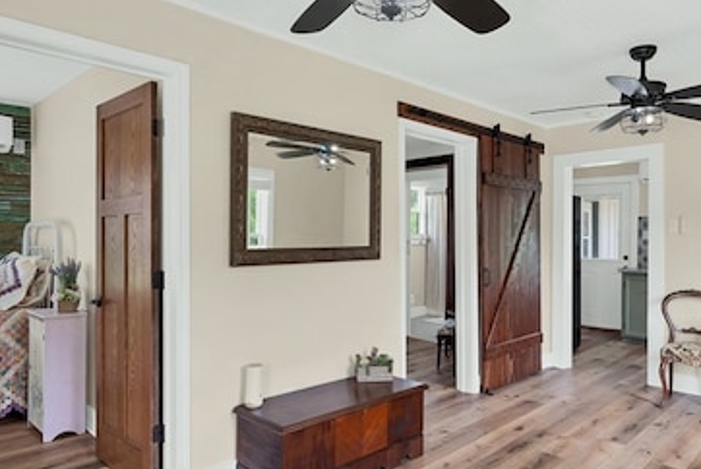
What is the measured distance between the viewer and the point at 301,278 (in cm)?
327

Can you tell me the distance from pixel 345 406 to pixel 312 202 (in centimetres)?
124

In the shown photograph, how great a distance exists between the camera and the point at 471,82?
4102 mm

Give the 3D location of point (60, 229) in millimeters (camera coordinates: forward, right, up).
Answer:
(4487, -2313, 23)

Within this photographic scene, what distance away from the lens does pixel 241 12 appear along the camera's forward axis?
2.93m

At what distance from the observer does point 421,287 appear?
25.2 ft

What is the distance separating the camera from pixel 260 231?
10.1 feet

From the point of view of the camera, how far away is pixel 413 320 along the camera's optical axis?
289 inches

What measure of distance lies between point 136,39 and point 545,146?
415 centimetres

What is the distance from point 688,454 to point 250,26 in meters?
3.75

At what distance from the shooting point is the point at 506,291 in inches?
189

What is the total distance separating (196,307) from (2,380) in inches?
88.6

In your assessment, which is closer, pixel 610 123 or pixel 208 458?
pixel 208 458

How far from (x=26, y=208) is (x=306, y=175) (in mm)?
3385

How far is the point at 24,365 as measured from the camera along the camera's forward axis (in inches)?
163

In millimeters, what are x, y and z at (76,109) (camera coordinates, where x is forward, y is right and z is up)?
(4318, -2085, 949)

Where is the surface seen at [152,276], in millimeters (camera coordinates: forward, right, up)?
(2867, -1029, -229)

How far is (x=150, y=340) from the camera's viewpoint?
2877mm

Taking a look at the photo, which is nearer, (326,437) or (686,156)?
(326,437)

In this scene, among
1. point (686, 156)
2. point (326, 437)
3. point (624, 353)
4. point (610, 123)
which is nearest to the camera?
point (326, 437)

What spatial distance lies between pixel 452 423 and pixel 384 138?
2175 millimetres

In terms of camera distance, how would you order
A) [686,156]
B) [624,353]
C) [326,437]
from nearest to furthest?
[326,437]
[686,156]
[624,353]

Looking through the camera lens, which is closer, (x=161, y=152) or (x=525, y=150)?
(x=161, y=152)
